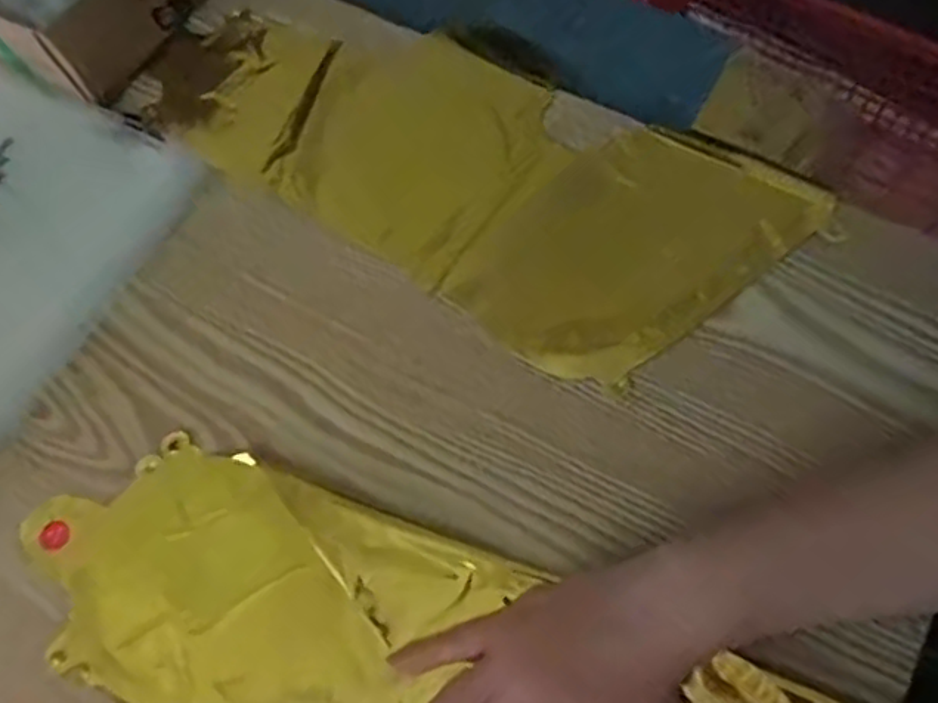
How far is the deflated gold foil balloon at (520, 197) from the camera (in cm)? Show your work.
Edges: (151, 70), (732, 298)
True span ≈ 37.1 cm
Span in pixels = √((732 - 151)² + (298 - 70)²) = 624 px
Focal length ≈ 850 px
Depth = focal length · true span / span in pixels = 850 · 37.1 / 624 = 50.5 cm
